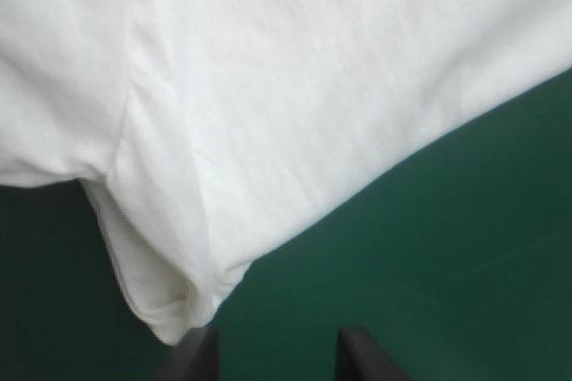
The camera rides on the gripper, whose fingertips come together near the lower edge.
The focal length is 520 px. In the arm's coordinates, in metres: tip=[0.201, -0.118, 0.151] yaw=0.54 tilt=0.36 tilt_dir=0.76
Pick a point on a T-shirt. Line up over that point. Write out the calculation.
T-shirt: pixel (312, 106)
Spot straight below the gripper: (215, 271)
Error right in the picture: about 0.039 m
Error up in the picture: about 0.053 m
Picture right, in the arm's axes = (cos(yaw), sin(yaw)) = (cos(0.54), sin(0.54)) = (0.858, 0.514)
Picture up, in the arm's axes = (-sin(yaw), cos(yaw)) = (-0.514, 0.858)
Move = error right * picture right + error up * picture up = 0.039 * (0.858, 0.514) + 0.053 * (-0.514, 0.858) = (0.006, 0.066) m
Goal = tip + move = (0.201, -0.118) + (0.006, 0.066) = (0.207, -0.052) m
Distance to move = sqrt(0.006^2 + 0.066^2) = 0.066 m
Lined up to begin with (within 0.02 m)? 0.066 >= 0.02, so no
